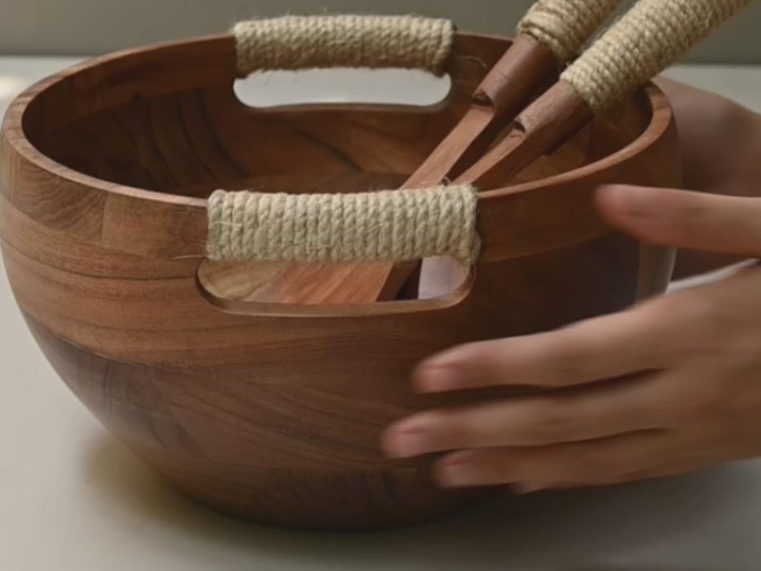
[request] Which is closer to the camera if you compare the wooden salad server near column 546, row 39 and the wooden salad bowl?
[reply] The wooden salad bowl
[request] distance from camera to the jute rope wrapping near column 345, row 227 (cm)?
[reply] 86.7 cm
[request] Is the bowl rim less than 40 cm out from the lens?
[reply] Nope
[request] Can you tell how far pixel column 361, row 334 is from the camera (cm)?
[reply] 86.7 cm
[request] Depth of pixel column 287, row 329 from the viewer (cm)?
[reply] 86.8 cm
